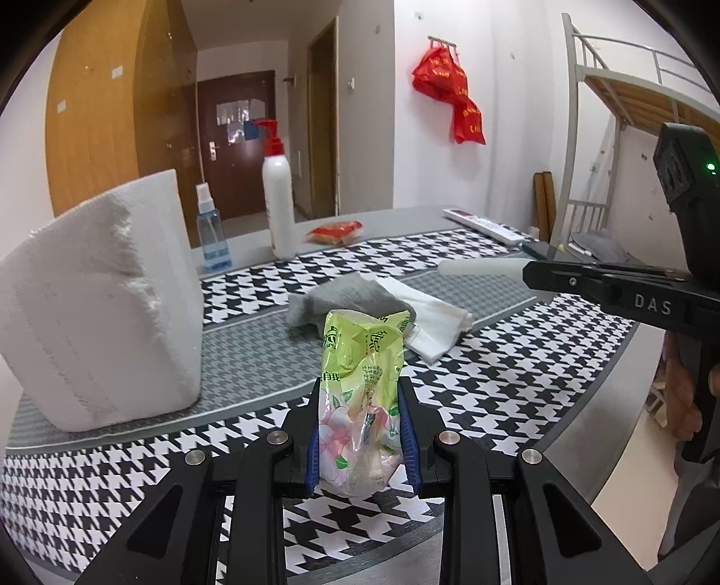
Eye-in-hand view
1. How far are the surface at (x=266, y=336) and the surface at (x=222, y=343) from each other? Tell me briefly.
About 0.045 m apart.
2. Range to the surface at (x=447, y=404)? Tell me briefly.
The camera is 0.183 m from the surface at (x=447, y=404).
3. Depth estimate for the surface at (x=266, y=336), please. Tell me briefly.
Estimated at 0.246 m.
4. If I'm looking through this camera, how far away is the surface at (x=399, y=541)? Tell me briefly.
Around 0.108 m.
5. What is the distance between the camera and the surface at (x=191, y=375)? Tell me briefly.
The camera is 0.172 m from the surface at (x=191, y=375).
6. Compare the depth of the surface at (x=222, y=343) and the surface at (x=263, y=263); which is closer to the camera? Tell me briefly.
The nearer one is the surface at (x=222, y=343).
